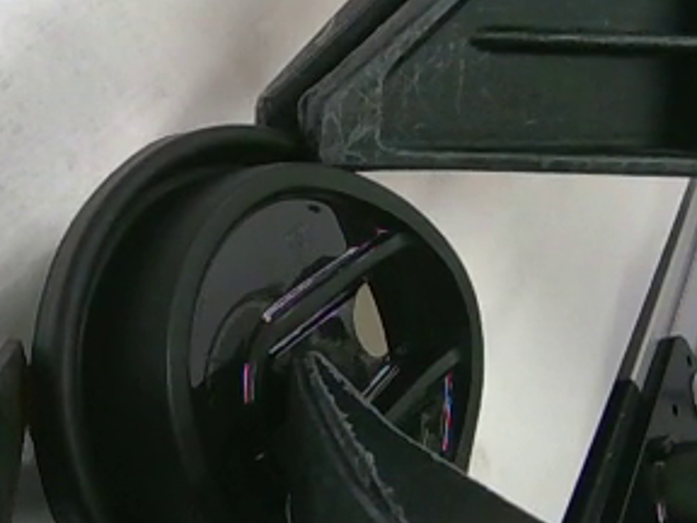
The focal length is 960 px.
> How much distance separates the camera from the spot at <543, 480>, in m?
Depth: 0.401 meters.
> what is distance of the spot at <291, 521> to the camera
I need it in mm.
Its depth is about 134 millimeters.
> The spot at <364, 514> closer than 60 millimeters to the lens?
No.
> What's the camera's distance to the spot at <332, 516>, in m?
About 0.100 meters.
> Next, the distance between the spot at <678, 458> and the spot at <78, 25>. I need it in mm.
Roughly 322 millimeters in a straight line.
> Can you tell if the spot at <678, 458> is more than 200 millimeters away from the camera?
Yes.
